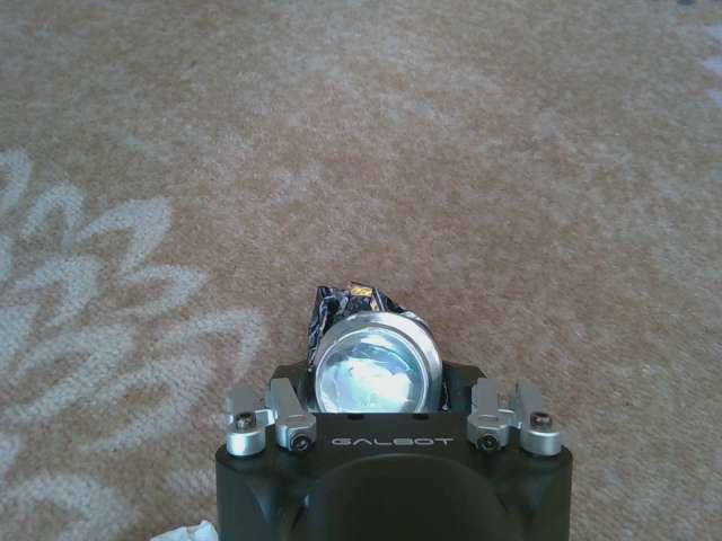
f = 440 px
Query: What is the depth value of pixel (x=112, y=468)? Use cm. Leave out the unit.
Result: 19.3
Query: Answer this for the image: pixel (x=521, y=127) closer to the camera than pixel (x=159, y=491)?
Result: No
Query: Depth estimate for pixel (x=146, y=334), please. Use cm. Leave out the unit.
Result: 22.6
